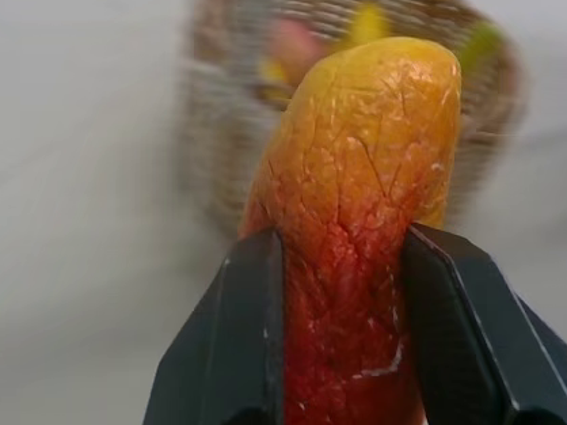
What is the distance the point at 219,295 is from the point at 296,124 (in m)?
0.039

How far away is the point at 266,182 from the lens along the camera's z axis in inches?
3.81

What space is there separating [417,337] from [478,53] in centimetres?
28.4

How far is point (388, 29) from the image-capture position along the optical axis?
36.8cm

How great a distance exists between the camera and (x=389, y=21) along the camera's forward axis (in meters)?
0.365

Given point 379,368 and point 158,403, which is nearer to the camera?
point 158,403

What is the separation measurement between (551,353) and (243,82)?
0.547 ft

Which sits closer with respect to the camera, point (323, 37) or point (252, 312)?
point (252, 312)

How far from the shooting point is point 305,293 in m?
0.087

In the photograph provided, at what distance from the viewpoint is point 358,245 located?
88 mm

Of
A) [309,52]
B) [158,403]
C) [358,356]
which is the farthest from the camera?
[309,52]

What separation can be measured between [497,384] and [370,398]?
0.029m

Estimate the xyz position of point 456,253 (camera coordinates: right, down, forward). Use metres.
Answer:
(0.025, 0.006, 0.078)

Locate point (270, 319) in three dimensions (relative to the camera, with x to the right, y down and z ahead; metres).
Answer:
(-0.002, 0.013, 0.067)

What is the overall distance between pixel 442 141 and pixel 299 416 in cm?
5.3

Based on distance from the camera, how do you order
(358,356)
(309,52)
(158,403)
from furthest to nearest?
(309,52) → (358,356) → (158,403)

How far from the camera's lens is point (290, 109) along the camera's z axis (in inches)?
3.99

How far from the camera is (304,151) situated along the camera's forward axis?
93mm

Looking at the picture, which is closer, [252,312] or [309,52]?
[252,312]

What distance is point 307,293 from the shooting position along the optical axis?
87 millimetres

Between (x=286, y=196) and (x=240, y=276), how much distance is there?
2.4 cm

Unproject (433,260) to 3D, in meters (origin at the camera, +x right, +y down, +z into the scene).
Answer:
(0.022, 0.007, 0.078)

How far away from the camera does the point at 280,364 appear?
2.52 inches
